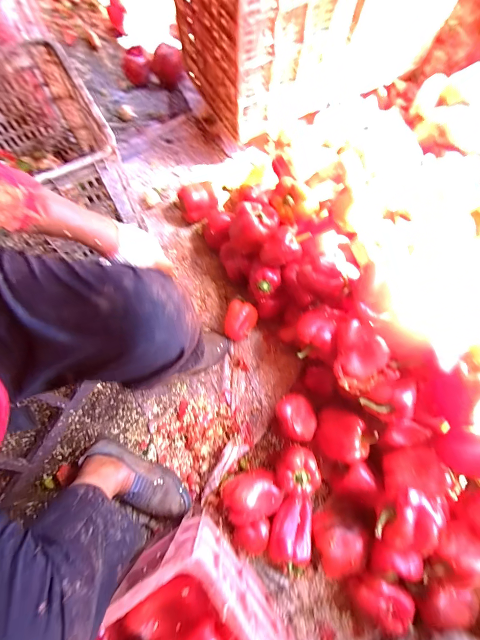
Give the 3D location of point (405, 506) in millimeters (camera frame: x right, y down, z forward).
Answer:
(286, 327, 514)

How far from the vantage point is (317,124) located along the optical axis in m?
1.01

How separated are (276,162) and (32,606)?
98.7 cm

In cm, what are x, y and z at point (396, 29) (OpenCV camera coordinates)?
(41.6, -76.0, 88.6)

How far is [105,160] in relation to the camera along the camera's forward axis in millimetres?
627

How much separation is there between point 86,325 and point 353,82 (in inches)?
42.18

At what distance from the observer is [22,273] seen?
0.32 m

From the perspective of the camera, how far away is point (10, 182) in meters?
0.36

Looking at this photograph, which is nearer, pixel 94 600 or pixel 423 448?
pixel 94 600

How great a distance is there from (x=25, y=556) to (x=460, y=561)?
65.8 centimetres

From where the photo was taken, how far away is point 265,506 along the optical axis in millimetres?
595

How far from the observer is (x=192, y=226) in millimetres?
904

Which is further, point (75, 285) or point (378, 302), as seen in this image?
point (378, 302)

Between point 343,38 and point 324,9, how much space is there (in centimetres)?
12.6

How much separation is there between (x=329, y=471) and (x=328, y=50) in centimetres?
101.1

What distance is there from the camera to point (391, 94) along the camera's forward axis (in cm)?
102.1

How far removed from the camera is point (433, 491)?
1.814 ft

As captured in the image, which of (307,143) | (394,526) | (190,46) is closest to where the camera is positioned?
(394,526)

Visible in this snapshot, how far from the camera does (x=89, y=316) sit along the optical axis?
30.9cm

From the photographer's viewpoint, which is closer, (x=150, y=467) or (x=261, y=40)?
(x=150, y=467)

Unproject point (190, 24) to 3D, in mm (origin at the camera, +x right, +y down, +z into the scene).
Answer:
(-121, -723, 836)

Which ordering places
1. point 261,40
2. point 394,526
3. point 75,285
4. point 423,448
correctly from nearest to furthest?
1. point 75,285
2. point 394,526
3. point 423,448
4. point 261,40

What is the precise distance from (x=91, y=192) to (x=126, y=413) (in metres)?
0.48
